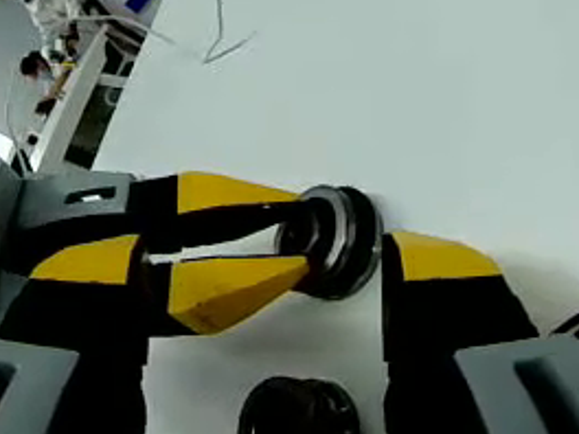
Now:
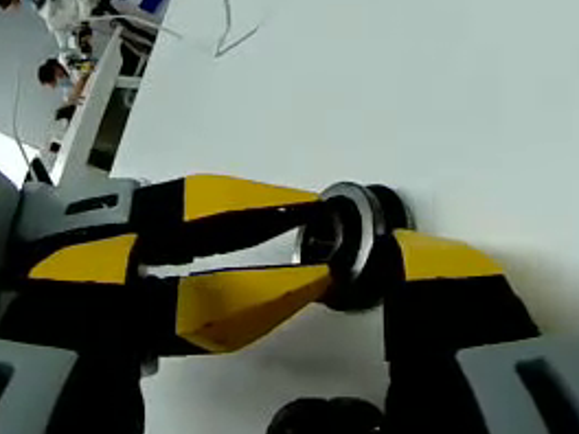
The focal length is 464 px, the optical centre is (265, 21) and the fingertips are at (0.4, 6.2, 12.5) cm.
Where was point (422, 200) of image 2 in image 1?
[389, 203]
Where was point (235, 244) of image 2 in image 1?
[223, 236]
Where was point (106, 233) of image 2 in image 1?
[107, 229]
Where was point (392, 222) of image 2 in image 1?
[363, 222]
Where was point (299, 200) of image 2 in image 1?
[281, 199]
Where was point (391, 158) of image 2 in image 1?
[363, 166]
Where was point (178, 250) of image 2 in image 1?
[171, 240]
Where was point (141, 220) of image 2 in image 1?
[137, 211]
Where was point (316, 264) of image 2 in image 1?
[295, 255]
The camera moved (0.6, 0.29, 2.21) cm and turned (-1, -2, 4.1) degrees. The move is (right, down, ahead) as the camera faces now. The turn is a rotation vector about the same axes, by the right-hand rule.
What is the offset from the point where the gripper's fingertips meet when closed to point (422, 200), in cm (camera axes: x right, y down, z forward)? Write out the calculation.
In image 1: (389, 203)
Lens distortion: too large to triangulate
Depth ≈ 13.5 cm
Right of the camera ≈ 5.0 cm
Down from the camera ≈ 5.8 cm
From the fingertips = (right, down, depth) - fingertips = (5.0, 5.8, 13.5) - (0.4, 6.2, 12.5) = (4.6, -0.4, 1.0) cm
If I closed now, would that point be between the fingertips? maybe
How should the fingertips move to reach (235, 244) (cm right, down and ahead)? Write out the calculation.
In image 1: (223, 236)
Lens distortion: large, but it mostly cancels out here
Corrected for the turn = (223, 236) rotated by (1, 2, -4.1) degrees = (255, 228)
Parallax in x = 255 - 235 = 20 px
Pixels from centre = 255 - 265 = -10 px
Depth = (focal length × move right - pixels from centre × move ahead) / parallax = (464 × 0.6 - (-10) × 2.21) / 20 = (278.4 - (-22.1)) / 20 = 300.5 / 20 = 15.0 cm
Right of the camera ≈ -1.1 cm
Down from the camera ≈ 7.9 cm
From the fingertips = (right, down, depth) - fingertips = (-1.1, 7.9, 15.0) - (0.4, 6.2, 12.5) = (-1.5, 1.7, 2.5) cm
If I closed now, would that point be between the fingertips? no
